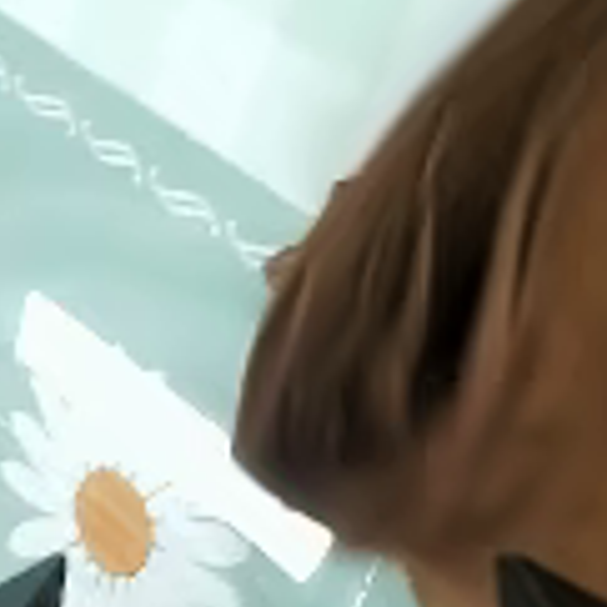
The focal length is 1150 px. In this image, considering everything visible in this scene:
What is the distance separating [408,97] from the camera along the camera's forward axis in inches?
12.37

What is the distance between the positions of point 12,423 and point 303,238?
0.17 m

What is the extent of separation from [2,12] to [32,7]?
0.056ft

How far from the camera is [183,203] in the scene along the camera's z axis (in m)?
0.37

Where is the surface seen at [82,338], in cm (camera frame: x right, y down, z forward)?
(-8.0, 1.3, 41.2)

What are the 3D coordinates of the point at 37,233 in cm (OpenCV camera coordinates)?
(-9.7, -2.6, 42.0)

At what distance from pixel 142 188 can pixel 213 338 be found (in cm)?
5.6

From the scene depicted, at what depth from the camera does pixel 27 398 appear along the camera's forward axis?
437mm

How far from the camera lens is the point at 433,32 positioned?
0.31 meters

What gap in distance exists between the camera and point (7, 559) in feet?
1.51

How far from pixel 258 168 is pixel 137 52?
6.2 centimetres

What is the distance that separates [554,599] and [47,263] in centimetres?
28.5

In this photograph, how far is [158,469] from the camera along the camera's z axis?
396mm

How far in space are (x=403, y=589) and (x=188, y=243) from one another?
0.423 ft

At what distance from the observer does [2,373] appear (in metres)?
0.45

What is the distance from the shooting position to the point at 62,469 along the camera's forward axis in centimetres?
43.0

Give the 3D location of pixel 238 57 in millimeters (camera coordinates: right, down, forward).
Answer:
(-20, -74, 350)

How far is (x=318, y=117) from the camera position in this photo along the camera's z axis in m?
0.33
